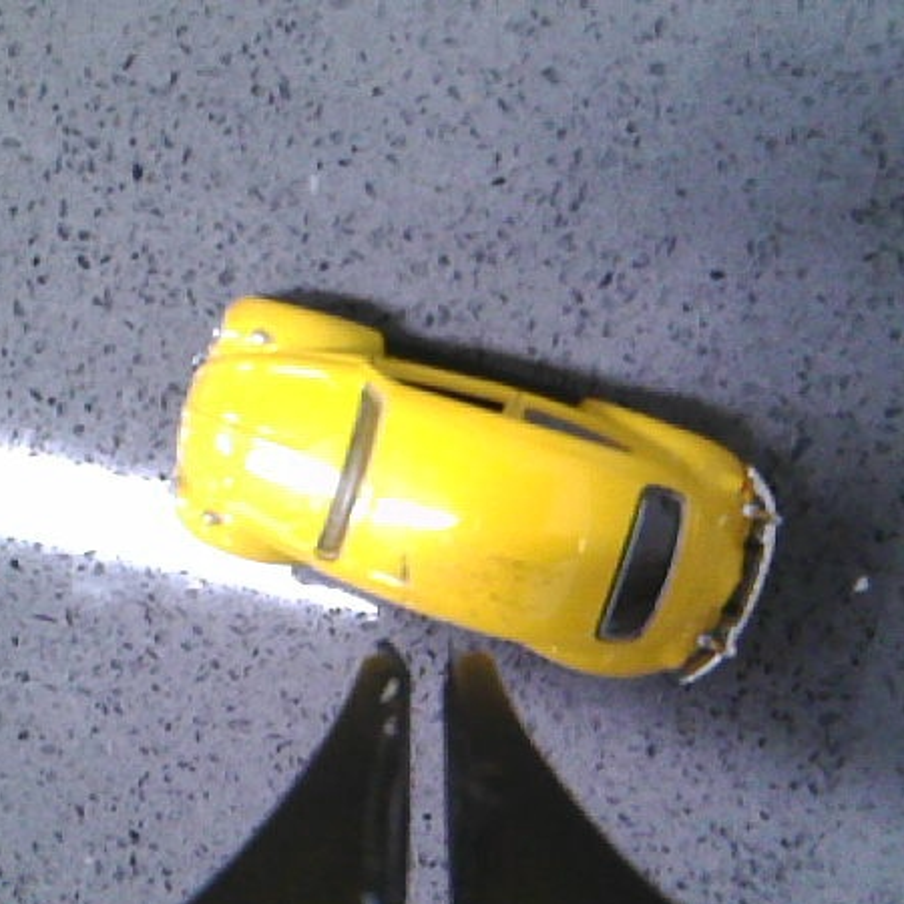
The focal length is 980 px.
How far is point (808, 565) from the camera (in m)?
0.19
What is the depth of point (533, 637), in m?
0.16
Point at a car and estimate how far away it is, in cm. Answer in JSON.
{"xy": [591, 533], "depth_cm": 15.4}
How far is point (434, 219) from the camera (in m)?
0.19
